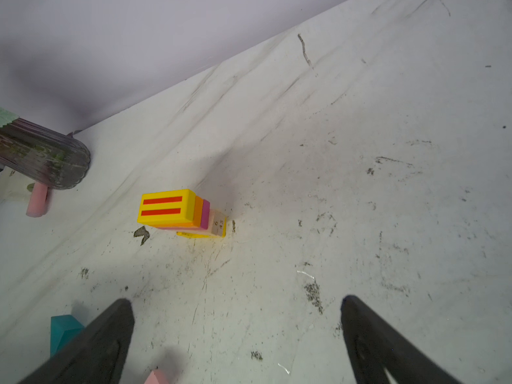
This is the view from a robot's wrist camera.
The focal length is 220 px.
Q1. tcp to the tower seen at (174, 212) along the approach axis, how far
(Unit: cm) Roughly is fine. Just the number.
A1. 11

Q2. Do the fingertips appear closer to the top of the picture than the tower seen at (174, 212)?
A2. no

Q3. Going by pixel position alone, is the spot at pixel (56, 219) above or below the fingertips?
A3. above

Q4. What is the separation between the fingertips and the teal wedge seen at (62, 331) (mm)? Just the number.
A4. 339

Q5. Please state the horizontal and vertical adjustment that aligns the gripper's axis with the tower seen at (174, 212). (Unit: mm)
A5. left by 53, then down by 28

